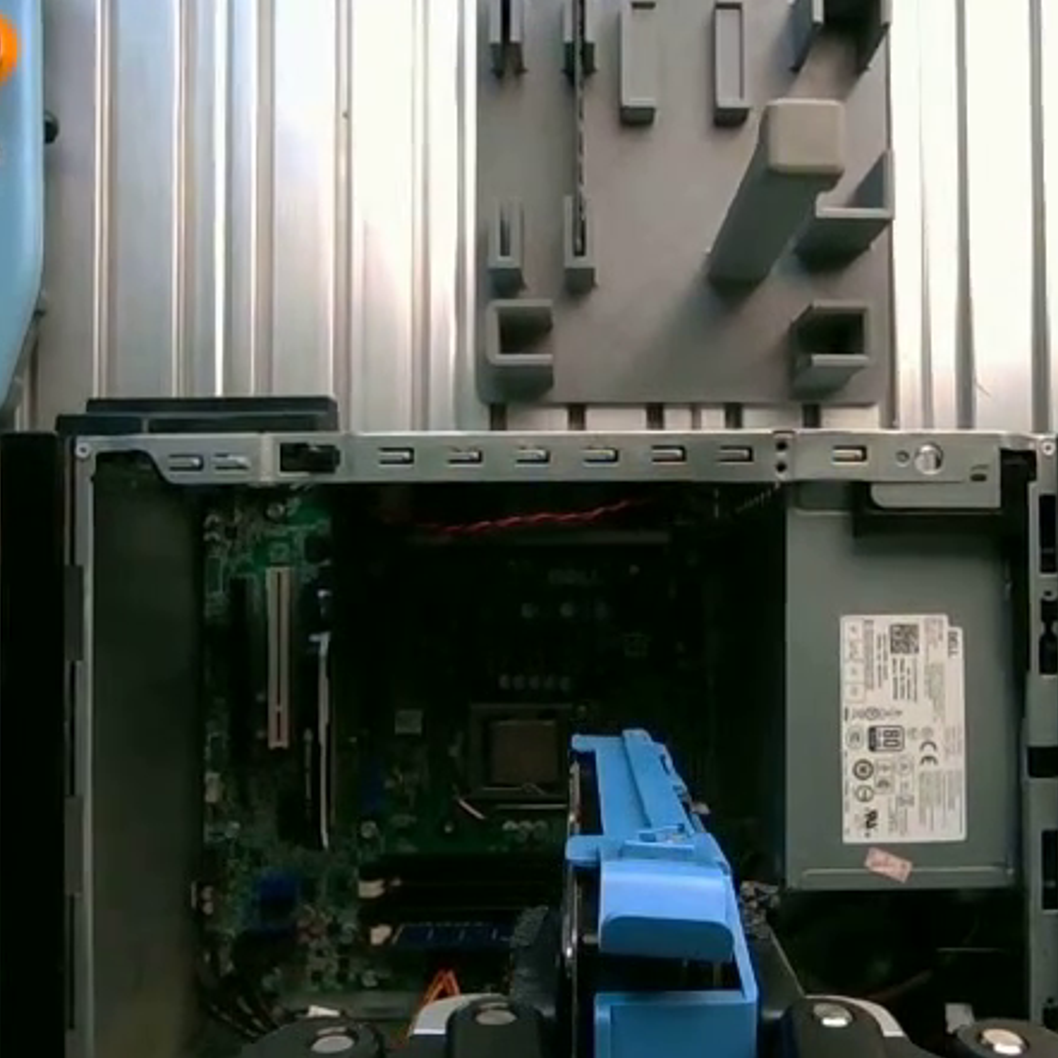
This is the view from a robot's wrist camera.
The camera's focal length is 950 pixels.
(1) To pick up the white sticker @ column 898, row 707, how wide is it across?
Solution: It measures about 4.3 cm.
